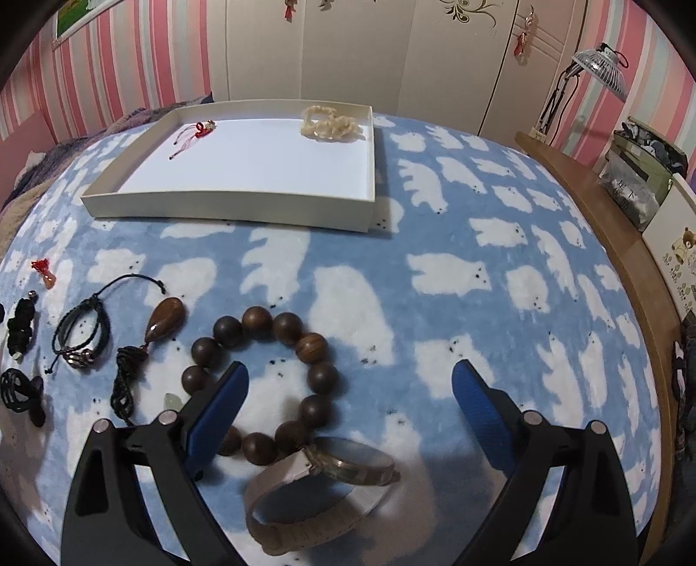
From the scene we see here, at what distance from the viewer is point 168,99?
118.4 cm

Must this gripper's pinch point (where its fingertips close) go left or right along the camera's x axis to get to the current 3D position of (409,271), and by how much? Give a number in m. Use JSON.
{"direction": "right", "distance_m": 0.046}

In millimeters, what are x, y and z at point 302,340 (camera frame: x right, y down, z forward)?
(-26, 31, 149)

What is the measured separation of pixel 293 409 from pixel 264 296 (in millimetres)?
79

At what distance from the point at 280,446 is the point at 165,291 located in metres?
0.14

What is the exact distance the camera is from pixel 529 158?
404 millimetres

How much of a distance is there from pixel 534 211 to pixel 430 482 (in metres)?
0.33

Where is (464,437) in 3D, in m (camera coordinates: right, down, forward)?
(0.072, 0.094, 0.136)

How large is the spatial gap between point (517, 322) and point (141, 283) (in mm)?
308

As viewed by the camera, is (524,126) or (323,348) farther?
(524,126)

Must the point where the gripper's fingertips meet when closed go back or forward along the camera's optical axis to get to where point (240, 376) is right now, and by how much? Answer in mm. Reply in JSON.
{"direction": "back", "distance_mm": 31}

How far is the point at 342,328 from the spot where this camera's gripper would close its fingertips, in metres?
0.04

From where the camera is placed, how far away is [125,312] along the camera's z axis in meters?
0.15

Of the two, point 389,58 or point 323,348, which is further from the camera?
point 389,58

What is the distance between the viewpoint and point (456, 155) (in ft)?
1.09

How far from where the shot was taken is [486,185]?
0.972 ft

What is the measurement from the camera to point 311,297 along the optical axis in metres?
0.18

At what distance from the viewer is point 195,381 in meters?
0.13

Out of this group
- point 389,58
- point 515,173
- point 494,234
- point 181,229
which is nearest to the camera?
point 181,229

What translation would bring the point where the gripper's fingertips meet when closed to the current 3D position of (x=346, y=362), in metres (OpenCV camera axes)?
(-0.003, 0.010, 0.030)

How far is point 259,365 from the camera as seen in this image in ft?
0.49

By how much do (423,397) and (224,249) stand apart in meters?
0.18

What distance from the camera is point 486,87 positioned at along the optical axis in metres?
0.80

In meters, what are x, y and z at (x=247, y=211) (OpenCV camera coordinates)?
(-0.083, -0.061, 0.203)

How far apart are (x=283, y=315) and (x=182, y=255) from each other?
11.1 centimetres

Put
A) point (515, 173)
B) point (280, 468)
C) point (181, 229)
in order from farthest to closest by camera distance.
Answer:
point (515, 173) → point (181, 229) → point (280, 468)
